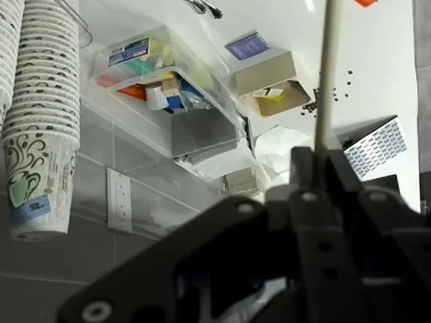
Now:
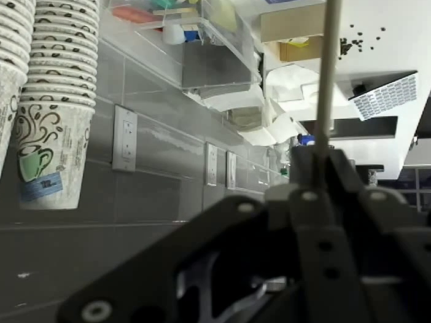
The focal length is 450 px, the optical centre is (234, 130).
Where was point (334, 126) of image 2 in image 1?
hidden
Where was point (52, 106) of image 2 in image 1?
[38, 134]
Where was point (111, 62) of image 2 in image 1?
[100, 130]
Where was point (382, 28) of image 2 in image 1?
[349, 71]
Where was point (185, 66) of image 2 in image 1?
[174, 136]
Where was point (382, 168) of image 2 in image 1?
hidden
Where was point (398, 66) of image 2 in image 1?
[377, 112]
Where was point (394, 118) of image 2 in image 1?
[394, 179]
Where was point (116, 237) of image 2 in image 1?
hidden
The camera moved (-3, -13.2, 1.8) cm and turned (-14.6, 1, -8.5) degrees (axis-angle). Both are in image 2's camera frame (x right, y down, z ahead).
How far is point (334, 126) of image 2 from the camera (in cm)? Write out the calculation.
Same point in image 1: hidden, so can't triangulate
Estimated depth ~ 203.5 cm
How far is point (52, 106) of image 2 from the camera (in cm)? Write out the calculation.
Same point in image 1: (38, 134)
Lens distortion: small
Without the rotation = (38, 134) rotated by (14.6, -1, 8.5) degrees = (31, -15)
Shift in y = -15 - 106 = -121 px
Pixels from centre = -15 - 130 = -145 px
Depth = (focal length * move down - pixels from centre * move ahead) / shift = (450 * (-13.2) - (-145) * 1.8) / (-121) = (-5940 - (-261)) / (-121) = -5679 / (-121) = 46.9 cm
